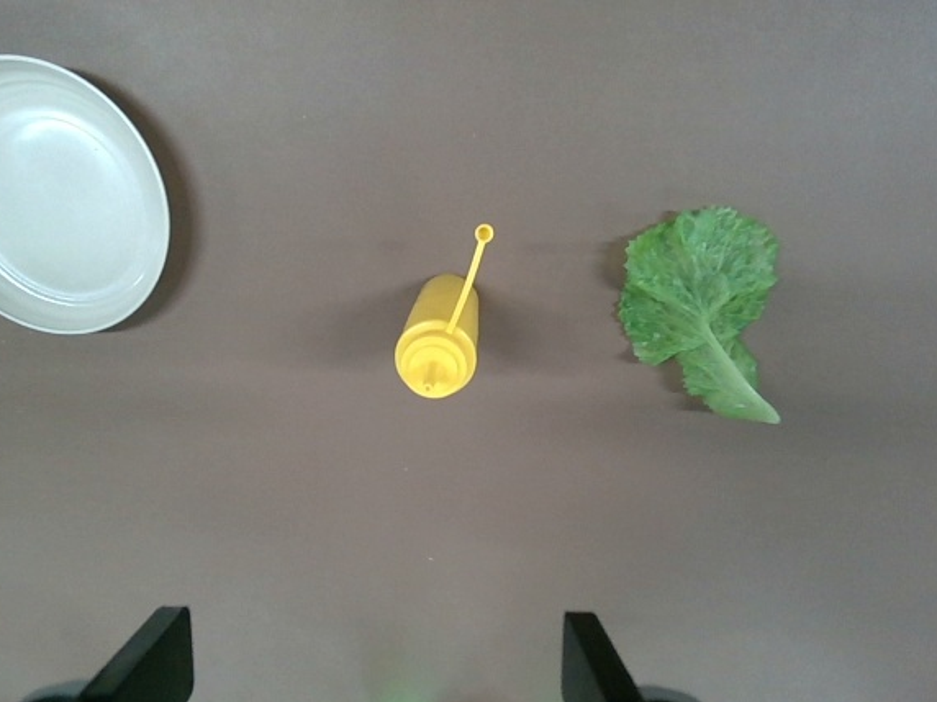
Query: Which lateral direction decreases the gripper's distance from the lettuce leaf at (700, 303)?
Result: right
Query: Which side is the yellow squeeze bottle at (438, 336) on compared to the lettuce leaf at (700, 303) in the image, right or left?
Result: left
